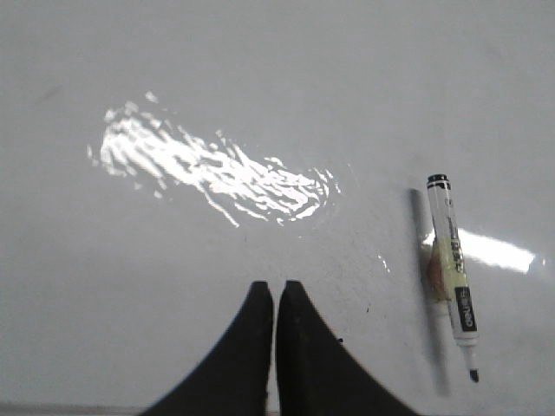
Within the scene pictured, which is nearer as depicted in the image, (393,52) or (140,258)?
(140,258)

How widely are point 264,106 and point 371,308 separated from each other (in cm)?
14.5

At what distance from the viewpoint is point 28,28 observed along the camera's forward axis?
0.208 m

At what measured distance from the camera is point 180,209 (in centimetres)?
22.7

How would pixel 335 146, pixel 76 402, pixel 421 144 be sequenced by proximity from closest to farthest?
pixel 76 402
pixel 335 146
pixel 421 144

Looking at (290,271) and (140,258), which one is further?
(290,271)

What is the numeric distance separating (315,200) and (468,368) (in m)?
0.149

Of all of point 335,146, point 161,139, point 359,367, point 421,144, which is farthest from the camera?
point 421,144

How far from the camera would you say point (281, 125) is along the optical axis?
0.275 m

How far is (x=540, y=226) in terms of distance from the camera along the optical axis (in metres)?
0.388

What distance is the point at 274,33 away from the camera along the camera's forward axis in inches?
11.39

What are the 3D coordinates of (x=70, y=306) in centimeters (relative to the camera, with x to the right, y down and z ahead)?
(-9.1, 5.1, 18.9)

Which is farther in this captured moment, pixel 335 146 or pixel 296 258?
pixel 335 146

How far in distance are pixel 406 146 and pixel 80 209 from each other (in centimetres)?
23.3

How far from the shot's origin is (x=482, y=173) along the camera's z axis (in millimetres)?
366

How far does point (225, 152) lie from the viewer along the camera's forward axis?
0.817ft

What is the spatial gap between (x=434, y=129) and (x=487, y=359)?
177mm

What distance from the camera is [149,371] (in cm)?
19.7

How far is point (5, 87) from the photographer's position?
0.198 metres

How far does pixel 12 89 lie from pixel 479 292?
0.326 m

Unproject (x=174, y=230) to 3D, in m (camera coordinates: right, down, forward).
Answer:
(-0.054, 0.020, 0.222)

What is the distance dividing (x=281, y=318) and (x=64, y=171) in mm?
152

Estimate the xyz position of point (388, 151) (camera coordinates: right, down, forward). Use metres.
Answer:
(0.081, -0.029, 0.317)
